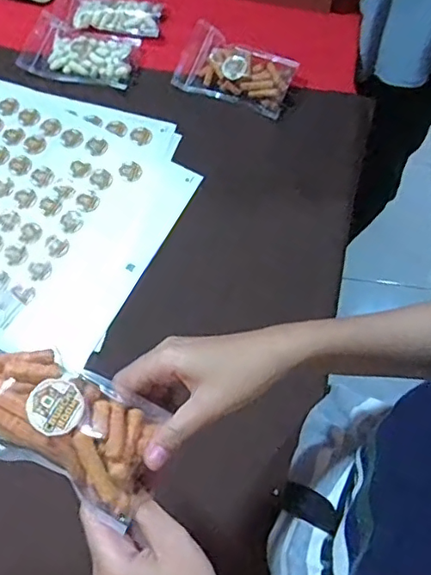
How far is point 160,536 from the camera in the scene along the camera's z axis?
1.188ft

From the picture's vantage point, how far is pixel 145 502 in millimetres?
375

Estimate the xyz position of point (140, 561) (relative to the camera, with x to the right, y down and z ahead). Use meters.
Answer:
(-0.046, 0.166, 0.350)

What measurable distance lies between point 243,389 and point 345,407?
8.56 inches

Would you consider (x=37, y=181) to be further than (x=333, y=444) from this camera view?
Yes

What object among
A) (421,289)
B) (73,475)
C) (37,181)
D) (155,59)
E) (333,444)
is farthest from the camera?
(421,289)

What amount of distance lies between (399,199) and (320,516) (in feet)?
4.392

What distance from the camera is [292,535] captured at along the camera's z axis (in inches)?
18.17

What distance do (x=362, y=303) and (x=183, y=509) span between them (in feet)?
3.580

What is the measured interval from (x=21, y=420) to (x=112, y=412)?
0.057 m

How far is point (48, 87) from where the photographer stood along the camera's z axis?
0.799m

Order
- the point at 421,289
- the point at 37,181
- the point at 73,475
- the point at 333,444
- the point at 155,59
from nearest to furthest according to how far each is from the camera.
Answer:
the point at 73,475 → the point at 333,444 → the point at 37,181 → the point at 155,59 → the point at 421,289

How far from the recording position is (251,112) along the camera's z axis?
0.787 m

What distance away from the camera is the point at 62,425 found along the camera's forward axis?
34.7cm

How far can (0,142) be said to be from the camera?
76.0 centimetres

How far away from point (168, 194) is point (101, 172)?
9.5cm

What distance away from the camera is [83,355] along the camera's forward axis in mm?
653

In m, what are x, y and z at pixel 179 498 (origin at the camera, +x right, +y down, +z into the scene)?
(-0.038, 0.218, 0.595)

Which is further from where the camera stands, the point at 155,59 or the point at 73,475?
the point at 155,59

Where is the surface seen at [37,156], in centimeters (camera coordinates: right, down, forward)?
(-24.3, -17.9, 75.4)

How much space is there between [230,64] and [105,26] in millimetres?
200

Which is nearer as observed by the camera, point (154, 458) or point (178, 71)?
point (154, 458)

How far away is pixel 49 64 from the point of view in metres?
0.796
